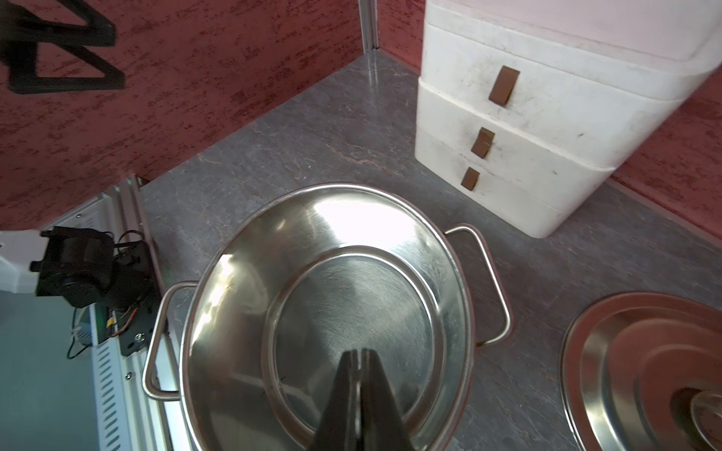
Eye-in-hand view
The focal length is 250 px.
Camera-wise, pixel (129,104) or pixel (246,67), which is closer?
pixel (129,104)
Camera-wise, pixel (391,311) or pixel (350,201), which is closer?
pixel (350,201)
Q: distance between pixel (129,104) and pixel (290,251) (millimetres)?
492
Please compute the straight-line distance between pixel (422,364) and pixel (350,201). Report lengths in millimetres.
224
